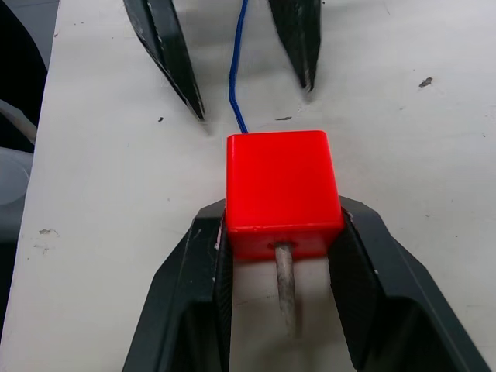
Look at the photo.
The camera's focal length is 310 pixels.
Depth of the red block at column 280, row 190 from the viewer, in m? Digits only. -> 0.079
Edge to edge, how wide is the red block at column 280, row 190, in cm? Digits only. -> 2.8
